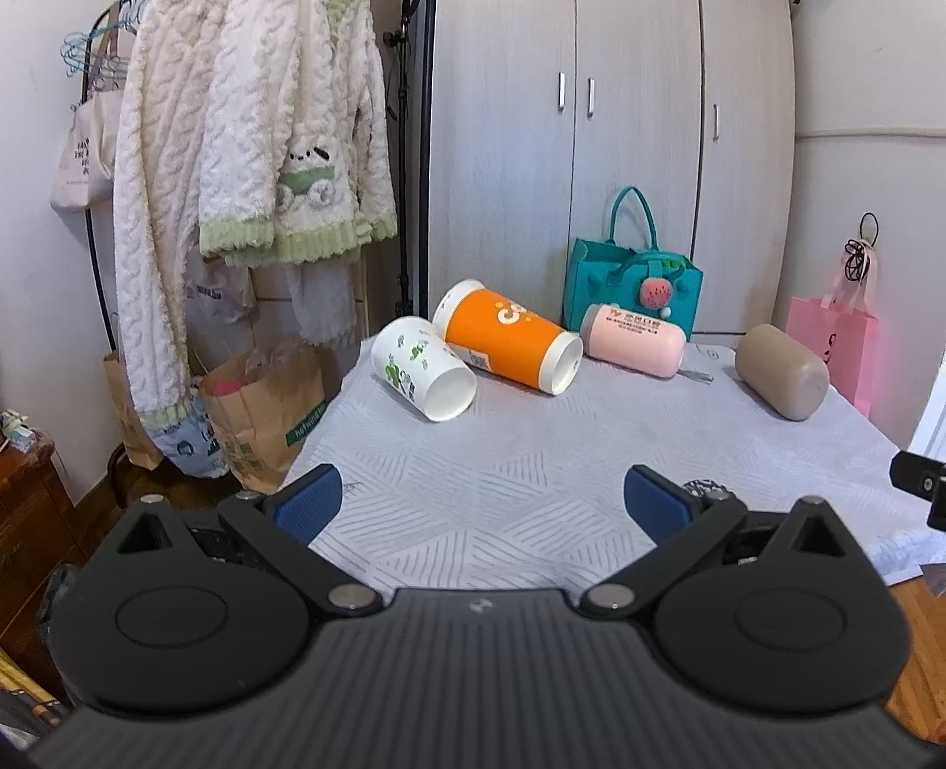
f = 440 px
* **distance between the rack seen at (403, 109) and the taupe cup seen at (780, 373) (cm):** 114.0
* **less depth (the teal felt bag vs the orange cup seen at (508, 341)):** orange cup
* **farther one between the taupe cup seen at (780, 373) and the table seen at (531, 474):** taupe cup
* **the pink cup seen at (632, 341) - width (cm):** 6.4
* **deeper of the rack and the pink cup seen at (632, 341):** rack
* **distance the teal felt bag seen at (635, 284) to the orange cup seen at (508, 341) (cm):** 58.4
